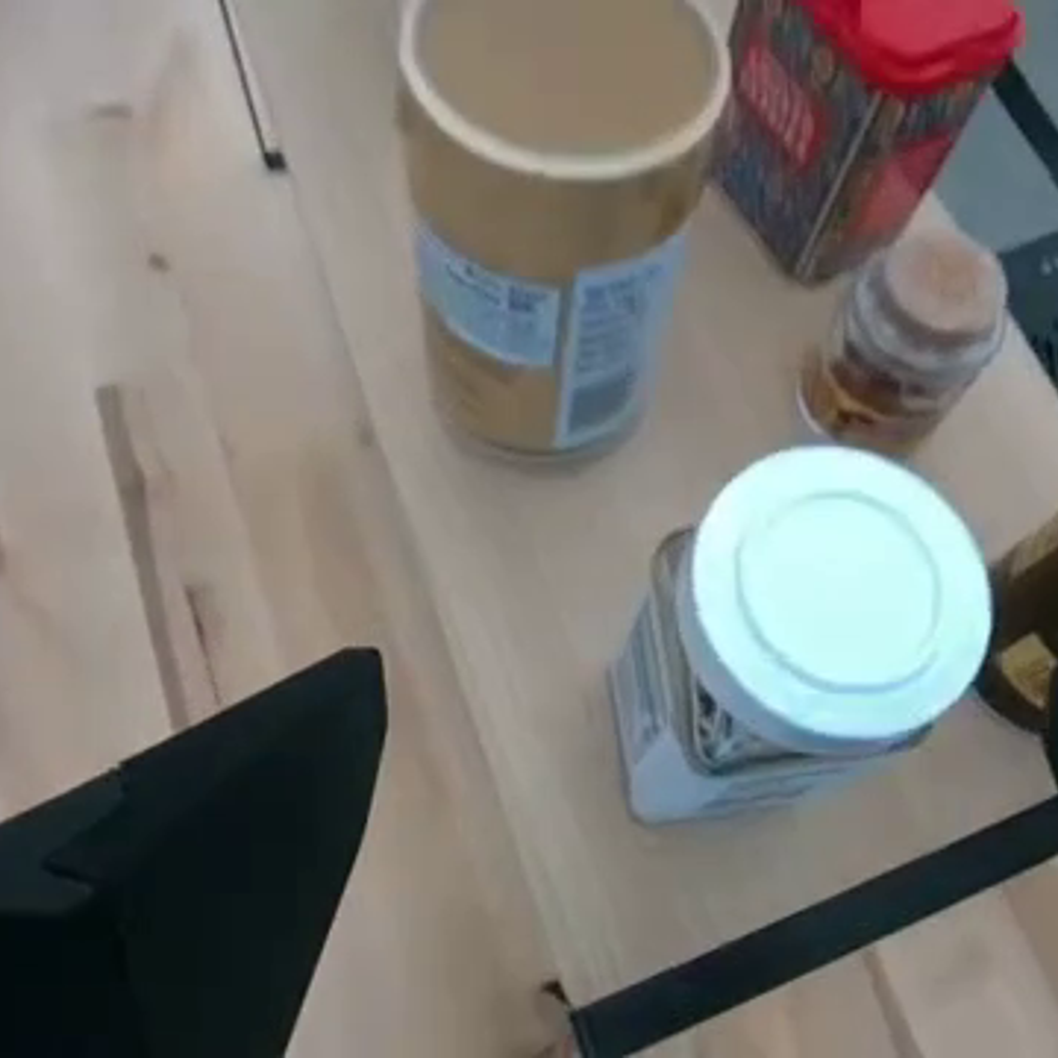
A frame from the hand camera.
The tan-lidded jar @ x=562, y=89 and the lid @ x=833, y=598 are 102 mm apart.
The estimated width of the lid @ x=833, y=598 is 43 mm.
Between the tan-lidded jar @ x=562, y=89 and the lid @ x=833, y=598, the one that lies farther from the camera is the tan-lidded jar.
